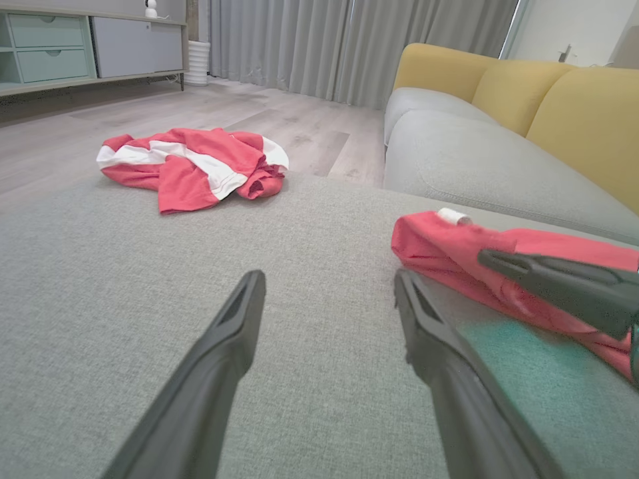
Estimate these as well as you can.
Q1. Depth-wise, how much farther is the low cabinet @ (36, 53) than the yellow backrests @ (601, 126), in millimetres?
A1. 557 mm.

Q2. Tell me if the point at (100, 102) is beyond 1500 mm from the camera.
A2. Yes.

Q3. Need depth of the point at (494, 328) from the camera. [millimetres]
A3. 250 mm.

